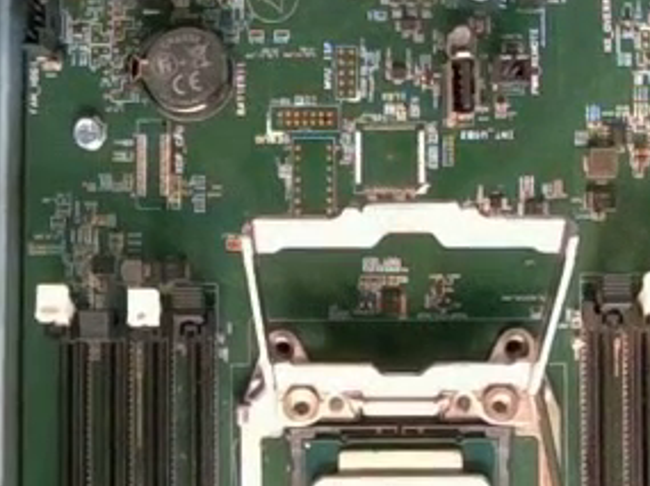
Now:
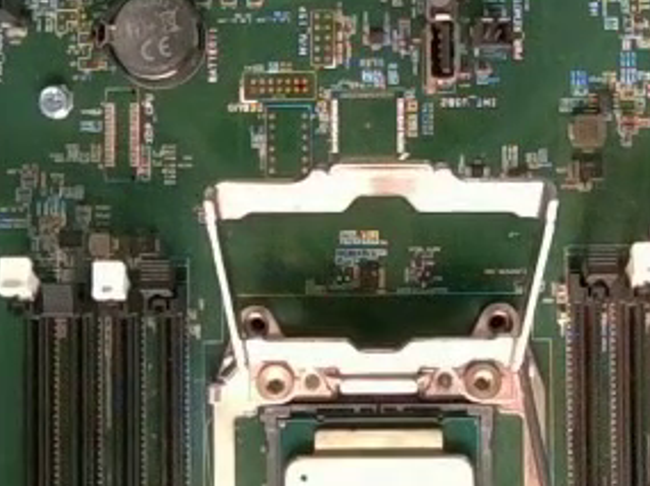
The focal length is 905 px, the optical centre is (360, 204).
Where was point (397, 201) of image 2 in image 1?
[425, 238]
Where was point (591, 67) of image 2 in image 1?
[605, 101]
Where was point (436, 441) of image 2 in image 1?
[455, 461]
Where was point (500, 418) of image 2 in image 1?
[517, 439]
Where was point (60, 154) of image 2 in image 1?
[93, 183]
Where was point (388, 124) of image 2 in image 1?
[410, 156]
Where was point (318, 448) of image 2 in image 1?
[342, 468]
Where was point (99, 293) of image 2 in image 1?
[134, 320]
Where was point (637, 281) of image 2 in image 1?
[649, 309]
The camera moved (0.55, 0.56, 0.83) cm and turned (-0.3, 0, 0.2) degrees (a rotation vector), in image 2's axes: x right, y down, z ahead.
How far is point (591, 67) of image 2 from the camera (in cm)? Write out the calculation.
Same point in image 1: (605, 101)
Lens distortion: small
With the camera's turn undone = (605, 101) rotated by (0.3, 0, -0.2) degrees = (605, 95)
Parallax in y = 95 - 67 = 28 px
Pixels from centre = 95 - 204 = -109 px
Depth = (focal length * move down - pixels from centre * move ahead) / parallax = (905 * 0.56 - (-109) * 0.83) / 28 = (506.8 - (-90.47)) / 28 = 597.27 / 28 = 21.3 cm
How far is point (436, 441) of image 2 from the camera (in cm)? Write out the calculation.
Same point in image 1: (455, 461)
Lens distortion: small
With the camera's turn undone = (455, 461) rotated by (0.3, 0, -0.2) degrees = (456, 456)
Parallax in x = 456 - 436 = 20 px
Pixels from centre = 456 - 360 = 96 px
Depth = (focal length * move right - pixels from centre * move ahead) / parallax = (905 * 0.55 - 96 * 0.83) / 20 = (497.75 - 79.68) / 20 = 418.07 / 20 = 20.9 cm
